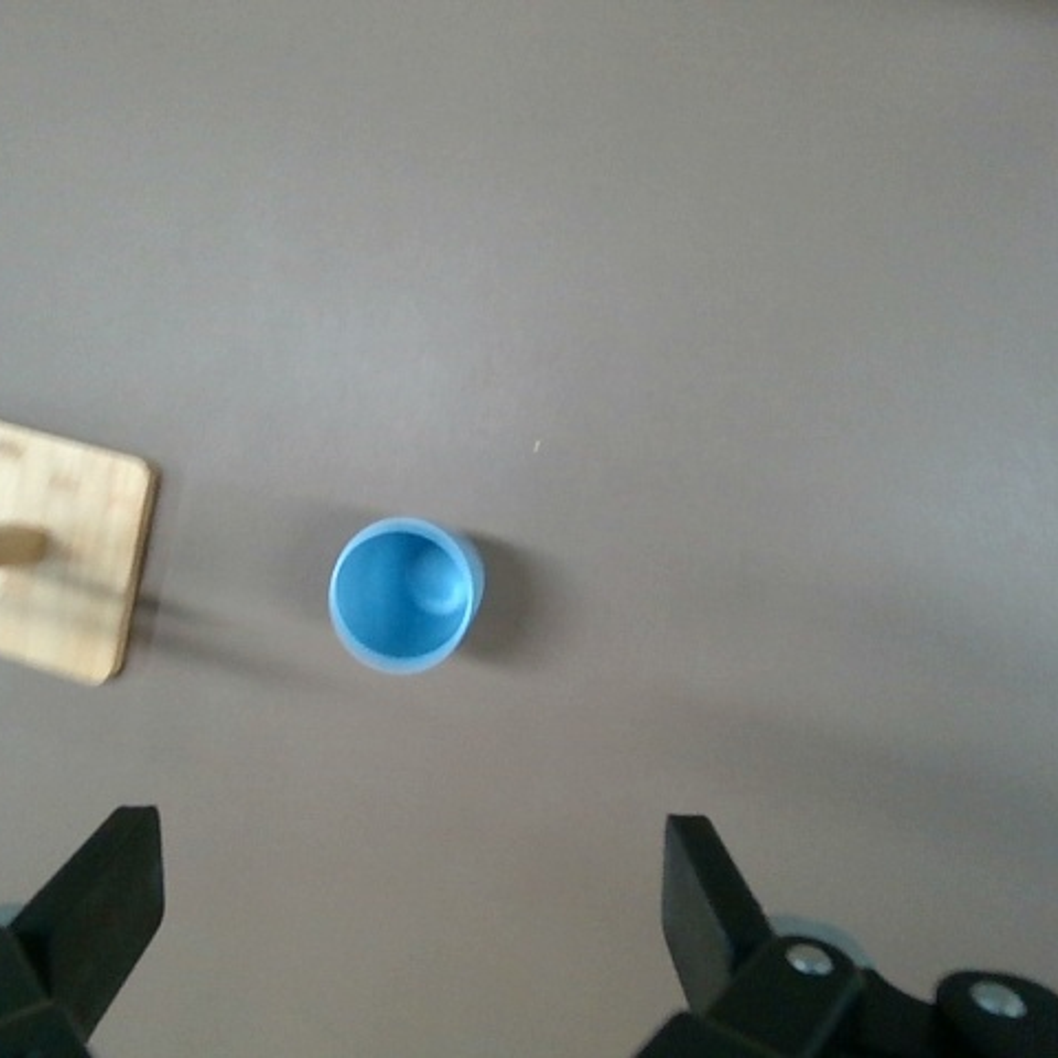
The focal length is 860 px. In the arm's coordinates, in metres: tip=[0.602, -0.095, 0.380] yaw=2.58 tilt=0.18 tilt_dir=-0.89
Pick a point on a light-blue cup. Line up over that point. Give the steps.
Light-blue cup: at (408, 578)
Going straight down, the gripper lands at: (558, 616)
Error right in the image: about -0.096 m
Error up in the image: about 0.025 m
Image right, in the arm's axes = (cos(yaw), sin(yaw)) = (cos(2.58), sin(2.58)) = (-0.846, 0.533)
Image up, in the arm's axes = (-sin(yaw), cos(yaw)) = (-0.533, -0.846)
Move = error right * image right + error up * image up = -0.096 * (-0.846, 0.533) + 0.025 * (-0.533, -0.846) = (0.068, -0.072) m
Target = tip + move = (0.602, -0.095) + (0.068, -0.072) = (0.670, -0.167) m
Distance to move = sqrt(0.068^2 + (-0.072)^2) = 0.099 m
Lined up before moving (within 0.02 m)? 0.099 >= 0.02, so no
